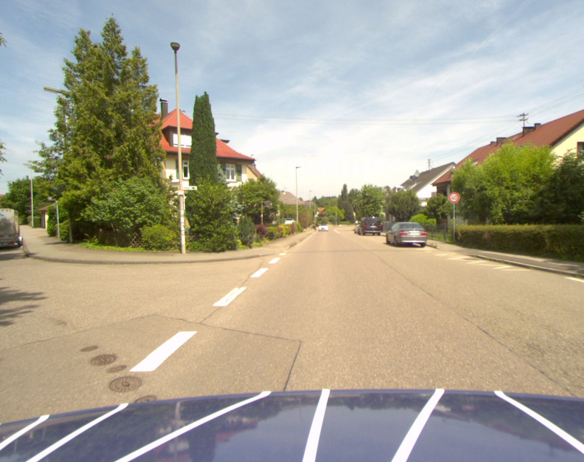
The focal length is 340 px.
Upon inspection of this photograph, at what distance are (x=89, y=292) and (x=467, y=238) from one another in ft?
54.6

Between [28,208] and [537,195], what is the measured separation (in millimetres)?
68960

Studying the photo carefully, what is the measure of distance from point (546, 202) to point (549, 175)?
9.95 feet

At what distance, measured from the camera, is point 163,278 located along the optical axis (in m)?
10.6

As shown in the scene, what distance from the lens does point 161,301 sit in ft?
25.1

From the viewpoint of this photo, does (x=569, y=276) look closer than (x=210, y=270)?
Yes

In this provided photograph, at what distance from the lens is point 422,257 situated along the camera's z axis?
1388 cm

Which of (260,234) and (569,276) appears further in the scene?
(260,234)

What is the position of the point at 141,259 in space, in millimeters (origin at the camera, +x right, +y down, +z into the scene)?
(-5788, 1089, 13978)

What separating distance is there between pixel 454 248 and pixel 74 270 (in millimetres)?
17098

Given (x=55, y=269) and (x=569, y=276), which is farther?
(x=55, y=269)

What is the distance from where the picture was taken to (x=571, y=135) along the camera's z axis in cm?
2494

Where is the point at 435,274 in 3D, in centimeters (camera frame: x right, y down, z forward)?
(432, 128, 963)

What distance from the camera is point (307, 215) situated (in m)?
57.4

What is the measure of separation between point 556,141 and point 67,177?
3334 centimetres

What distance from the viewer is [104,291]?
29.2ft

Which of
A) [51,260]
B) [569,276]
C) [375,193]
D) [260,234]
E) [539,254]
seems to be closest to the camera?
[569,276]

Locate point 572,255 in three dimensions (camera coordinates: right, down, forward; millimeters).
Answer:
(9150, 818, 10046)

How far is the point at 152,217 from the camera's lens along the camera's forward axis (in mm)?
15363

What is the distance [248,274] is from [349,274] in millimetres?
3248

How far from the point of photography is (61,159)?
1866 cm

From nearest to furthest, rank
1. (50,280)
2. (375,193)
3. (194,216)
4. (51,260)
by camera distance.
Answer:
1. (50,280)
2. (51,260)
3. (194,216)
4. (375,193)

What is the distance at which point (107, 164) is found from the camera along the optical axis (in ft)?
57.7
